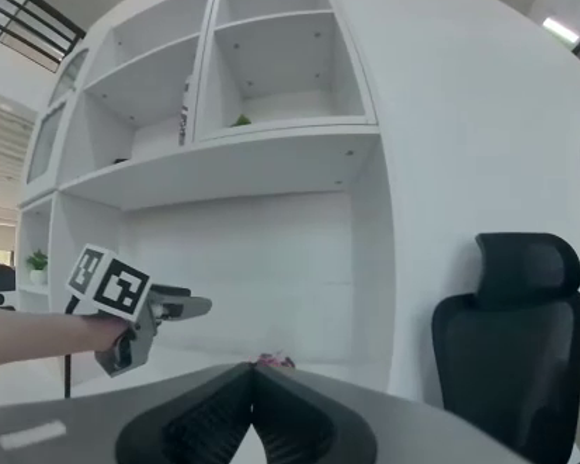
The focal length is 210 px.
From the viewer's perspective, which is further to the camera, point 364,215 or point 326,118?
point 364,215

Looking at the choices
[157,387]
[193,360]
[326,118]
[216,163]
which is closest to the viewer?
[157,387]

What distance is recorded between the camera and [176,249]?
1.904ft

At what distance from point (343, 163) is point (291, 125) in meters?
0.134

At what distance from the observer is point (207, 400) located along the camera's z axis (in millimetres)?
58

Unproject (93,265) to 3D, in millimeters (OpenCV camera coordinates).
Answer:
(-210, 30, 168)

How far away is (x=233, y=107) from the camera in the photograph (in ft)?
1.649

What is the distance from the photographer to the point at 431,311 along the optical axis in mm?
481

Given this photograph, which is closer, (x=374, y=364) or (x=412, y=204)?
(x=374, y=364)

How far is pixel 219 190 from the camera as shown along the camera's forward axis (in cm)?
50.1

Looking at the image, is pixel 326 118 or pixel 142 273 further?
pixel 326 118

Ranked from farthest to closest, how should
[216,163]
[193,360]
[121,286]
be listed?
[193,360], [216,163], [121,286]

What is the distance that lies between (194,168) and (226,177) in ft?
0.252

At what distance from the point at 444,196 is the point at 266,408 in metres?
0.679

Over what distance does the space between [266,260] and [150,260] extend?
38.6 cm

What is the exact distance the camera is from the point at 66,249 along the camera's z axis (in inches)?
13.62

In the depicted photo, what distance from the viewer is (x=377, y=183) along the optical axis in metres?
0.335

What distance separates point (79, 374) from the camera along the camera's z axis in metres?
0.316

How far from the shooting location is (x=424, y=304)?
488 millimetres

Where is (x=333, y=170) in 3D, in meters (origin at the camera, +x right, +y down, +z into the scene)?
(0.087, -0.122, 0.426)

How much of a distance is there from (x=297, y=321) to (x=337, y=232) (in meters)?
0.245

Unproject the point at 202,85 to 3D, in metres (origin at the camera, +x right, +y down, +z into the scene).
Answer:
(-0.150, -0.279, 0.342)

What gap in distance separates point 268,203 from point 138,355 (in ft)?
1.499
